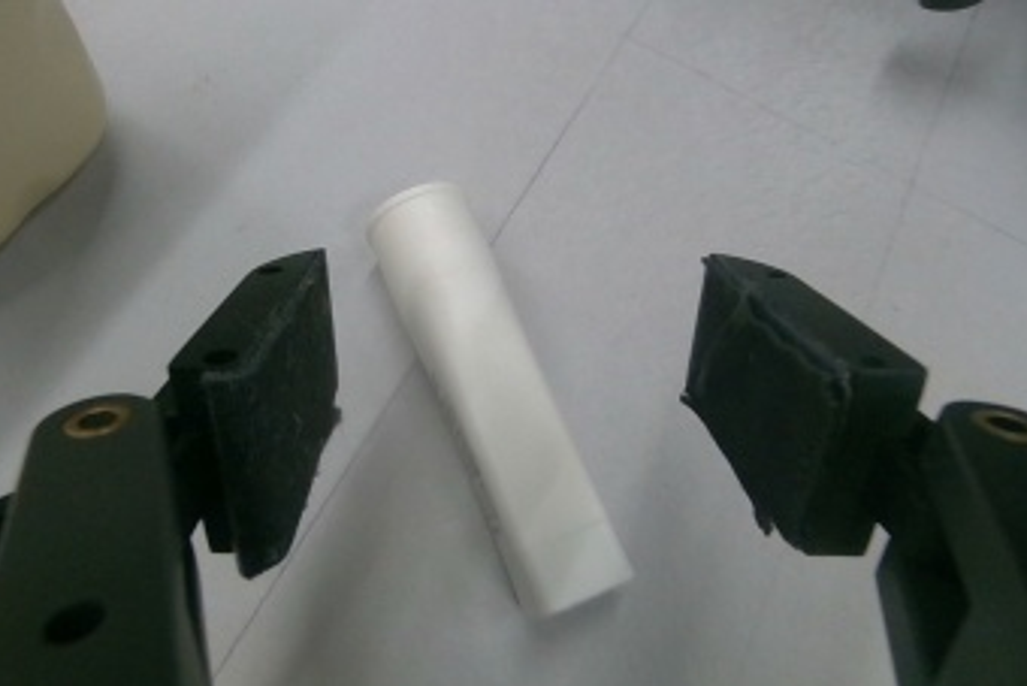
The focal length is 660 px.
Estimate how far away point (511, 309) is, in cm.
13.7
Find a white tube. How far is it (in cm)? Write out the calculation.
Location: (548, 521)
Edges: (402, 193), (581, 599)
Apparent span = √((581 - 402)² + (599 - 193)²) = 444 px
Actual span ≈ 8.8 cm
Distance = focal length · actual span / apparent span = 660 · 8.8 / 444 = 13.1 cm
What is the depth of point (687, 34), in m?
0.196
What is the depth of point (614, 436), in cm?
14.9
